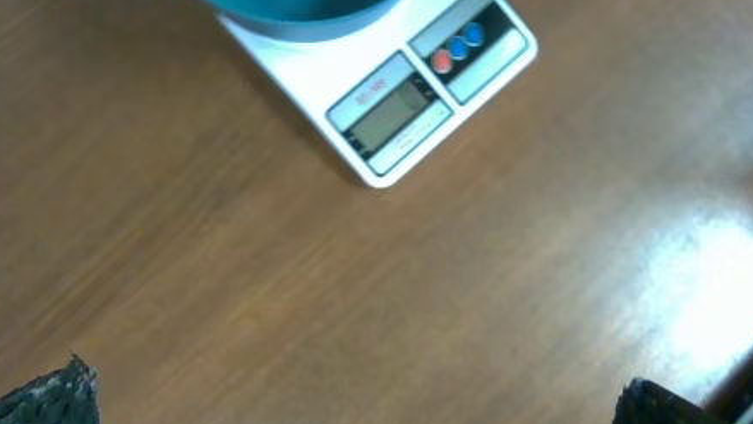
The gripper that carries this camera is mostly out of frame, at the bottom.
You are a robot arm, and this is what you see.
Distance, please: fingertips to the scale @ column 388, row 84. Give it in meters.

approx 0.291 meters

